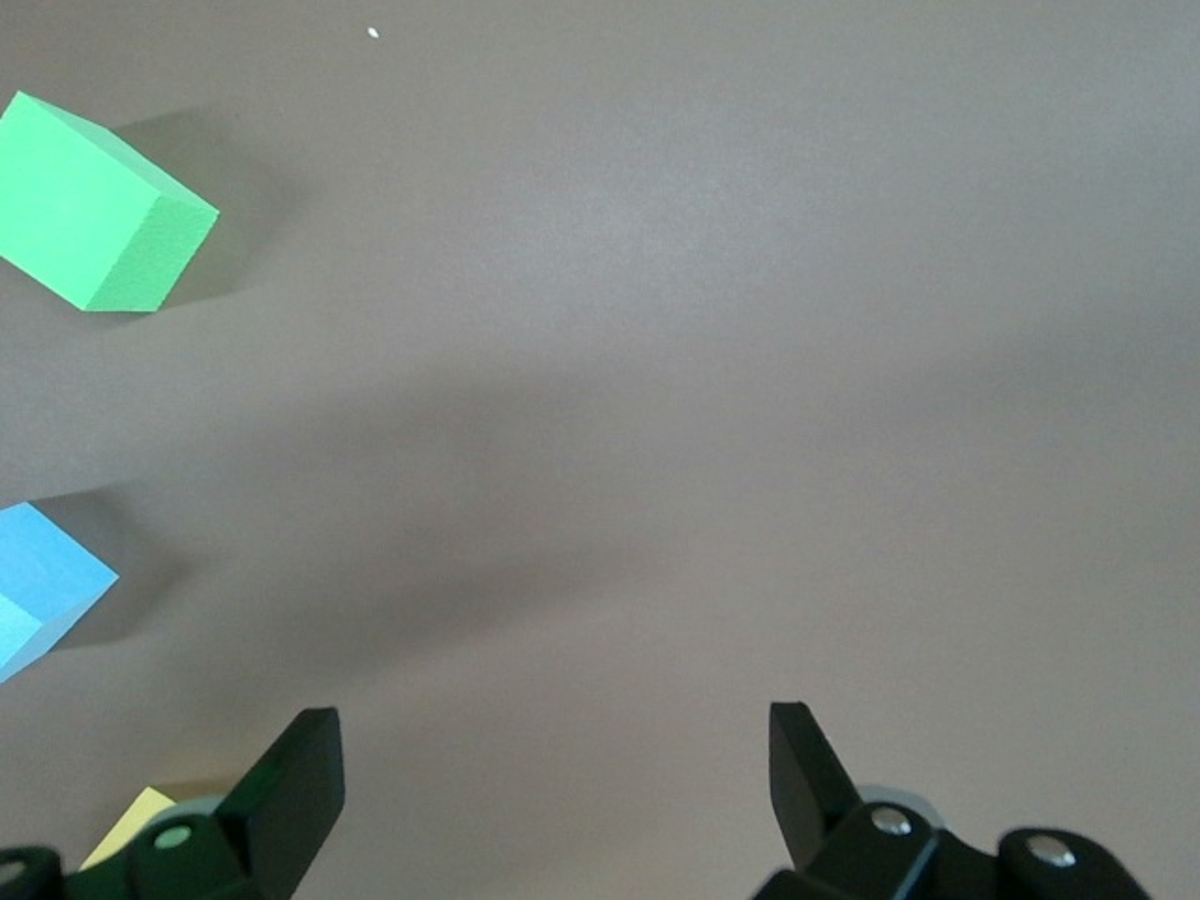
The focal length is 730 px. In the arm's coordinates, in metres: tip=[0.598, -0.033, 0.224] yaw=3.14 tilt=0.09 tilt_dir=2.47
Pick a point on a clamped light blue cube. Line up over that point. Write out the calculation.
Clamped light blue cube: at (51, 580)
Where the gripper would land: (550, 491)
Offset right in the picture ≈ -0.239 m
Offset up in the picture ≈ -0.027 m
Picture right, in the arm's axes = (cos(yaw), sin(yaw)) = (cos(3.14), sin(3.14)) = (-1.000, 0.002)
Picture up, in the arm's axes = (-sin(yaw), cos(yaw)) = (-0.002, -1.000)
Move = offset right × picture right + offset up × picture up = -0.239 × (-1.000, 0.002) + (-0.027) × (-0.002, -1.000) = (0.239, 0.027) m
New position = tip + move = (0.598, -0.033) + (0.239, 0.027) = (0.837, -0.006) m
Length of the move = √(0.239² + 0.027²) = 0.241 m
Lined up before the move (within 0.02 m)? 0.241 ≥ 0.02, so no
